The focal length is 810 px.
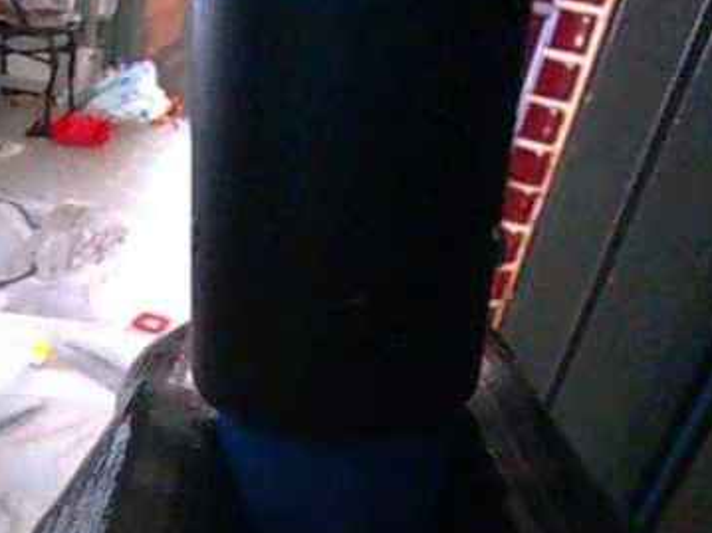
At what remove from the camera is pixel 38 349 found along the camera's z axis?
1500 mm

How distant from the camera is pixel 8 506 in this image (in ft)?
3.649

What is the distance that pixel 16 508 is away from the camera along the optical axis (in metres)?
1.111

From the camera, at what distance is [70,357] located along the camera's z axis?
1.503m

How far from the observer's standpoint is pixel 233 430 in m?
0.066

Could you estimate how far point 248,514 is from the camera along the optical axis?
0.217ft

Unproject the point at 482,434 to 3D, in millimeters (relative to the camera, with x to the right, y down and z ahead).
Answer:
(10, 14, 69)

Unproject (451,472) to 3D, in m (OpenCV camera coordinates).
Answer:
(0.008, 0.018, 0.071)

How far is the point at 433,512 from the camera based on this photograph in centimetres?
6.9

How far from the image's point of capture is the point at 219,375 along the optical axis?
63 millimetres

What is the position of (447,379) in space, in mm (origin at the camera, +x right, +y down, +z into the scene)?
(7, 9, 64)

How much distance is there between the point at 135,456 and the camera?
6.3 cm
